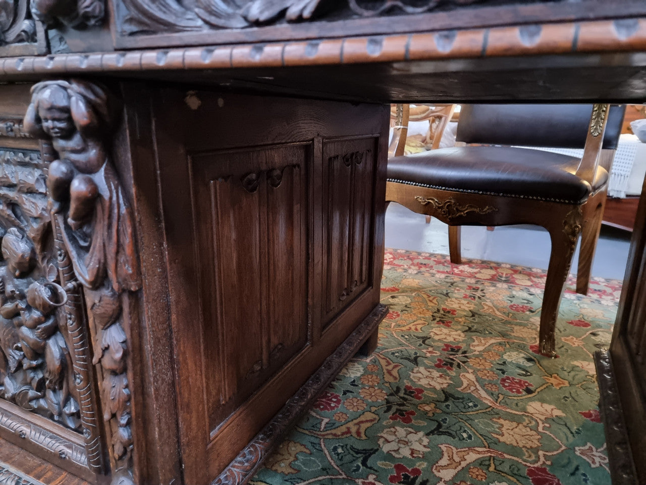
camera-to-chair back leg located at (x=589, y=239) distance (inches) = 72.1
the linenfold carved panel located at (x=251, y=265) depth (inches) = 36.8
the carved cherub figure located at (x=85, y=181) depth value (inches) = 28.5
